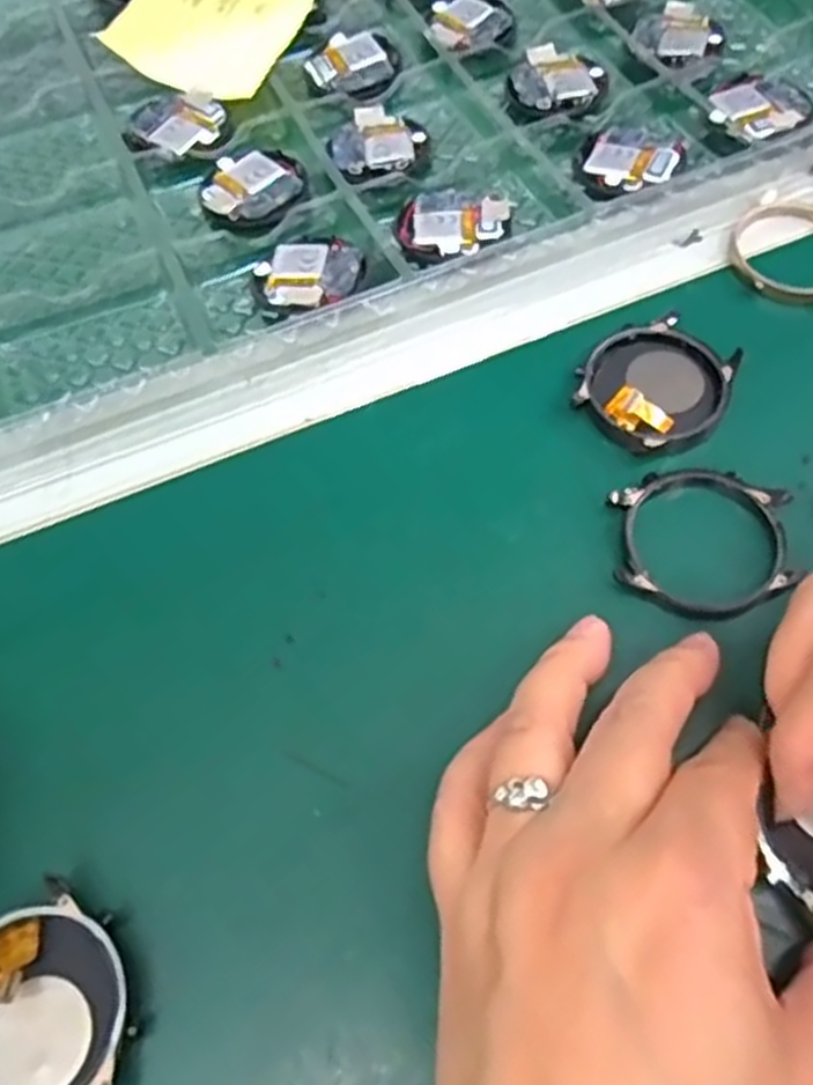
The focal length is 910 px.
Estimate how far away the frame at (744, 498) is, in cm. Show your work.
Edges: (615, 575), (802, 575)
Real span ≈ 5.5 cm
Span in the image = 802 - 615 = 187 px
Distance = focal length * real span / span in the image = 910 * 5.5 / 187 = 26.8 cm
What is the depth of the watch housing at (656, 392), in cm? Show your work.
Edges: (590, 353), (718, 422)
Real span ≈ 4.7 cm
Span in the image = sqrt((718 - 590)^2 + (422 - 353)^2) = 145 px
Distance = focal length * real span / span in the image = 910 * 4.7 / 145 = 29.5 cm
